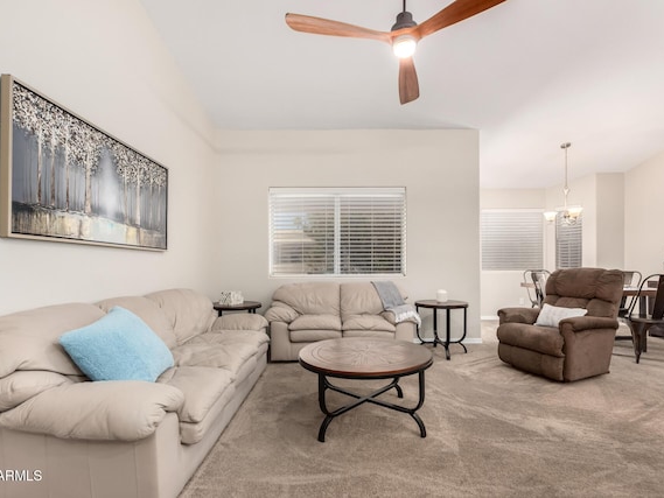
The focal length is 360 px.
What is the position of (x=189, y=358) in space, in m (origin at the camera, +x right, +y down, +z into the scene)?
(-0.98, 0.75, 2.49)

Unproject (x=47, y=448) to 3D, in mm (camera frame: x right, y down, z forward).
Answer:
(-1190, 834, 1512)

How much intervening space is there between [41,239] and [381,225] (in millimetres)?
3813

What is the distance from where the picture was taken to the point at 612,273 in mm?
3596

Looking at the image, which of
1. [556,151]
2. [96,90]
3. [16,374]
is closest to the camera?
[16,374]

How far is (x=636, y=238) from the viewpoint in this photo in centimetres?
624

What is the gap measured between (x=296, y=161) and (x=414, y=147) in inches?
63.4

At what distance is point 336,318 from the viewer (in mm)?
4090

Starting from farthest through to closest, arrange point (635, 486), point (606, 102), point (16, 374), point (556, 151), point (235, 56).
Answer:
point (556, 151) > point (606, 102) > point (235, 56) > point (635, 486) > point (16, 374)

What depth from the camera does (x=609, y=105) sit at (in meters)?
4.31

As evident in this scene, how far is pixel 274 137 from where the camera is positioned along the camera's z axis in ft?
16.1

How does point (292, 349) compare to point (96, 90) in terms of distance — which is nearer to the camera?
point (96, 90)

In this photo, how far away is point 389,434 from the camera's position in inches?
90.4

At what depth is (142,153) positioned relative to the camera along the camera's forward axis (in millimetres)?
3003

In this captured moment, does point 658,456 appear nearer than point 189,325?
Yes

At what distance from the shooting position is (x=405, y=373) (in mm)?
2210

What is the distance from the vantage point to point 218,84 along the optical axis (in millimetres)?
3969

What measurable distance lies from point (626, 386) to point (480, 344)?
1.71m

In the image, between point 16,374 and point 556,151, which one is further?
point 556,151

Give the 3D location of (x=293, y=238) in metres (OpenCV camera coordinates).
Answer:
(-0.53, -0.15, 5.01)

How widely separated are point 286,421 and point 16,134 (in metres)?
2.27

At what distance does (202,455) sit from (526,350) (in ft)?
9.90

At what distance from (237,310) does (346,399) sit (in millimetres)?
1905
